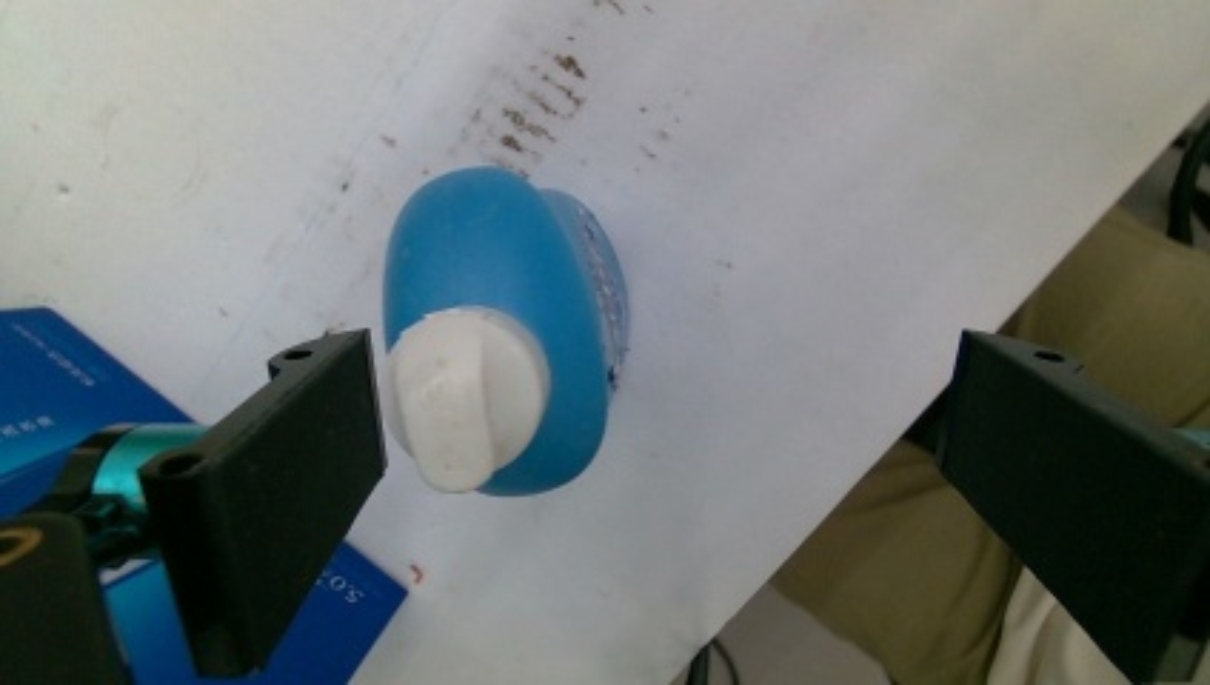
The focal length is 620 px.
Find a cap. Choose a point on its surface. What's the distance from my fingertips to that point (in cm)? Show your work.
Where the fingertips would meet: at (661, 377), depth ~ 11.2 cm
Cap: at (466, 401), depth ~ 11.2 cm
Ahead = object depth - fingertip depth = 11.2 - 11.2 = 0.0 cm
Right of the fingertips ~ -3.5 cm
Down from the fingertips ~ 0.4 cm
Total distance = sqrt(ahead**2 + right**2 + down**2) = sqrt(0.0**2 + (-3.5)**2 + 0.4**2) = 3.5 cm
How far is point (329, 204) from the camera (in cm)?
30.7
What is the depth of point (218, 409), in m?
0.327
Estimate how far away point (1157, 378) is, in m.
0.398
